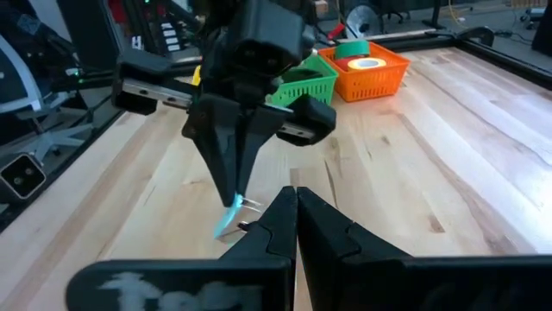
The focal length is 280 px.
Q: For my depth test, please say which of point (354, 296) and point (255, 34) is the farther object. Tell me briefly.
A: Point (255, 34) is farther.
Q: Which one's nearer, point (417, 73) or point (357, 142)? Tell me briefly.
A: Closer: point (357, 142)
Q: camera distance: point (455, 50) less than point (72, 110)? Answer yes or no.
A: yes
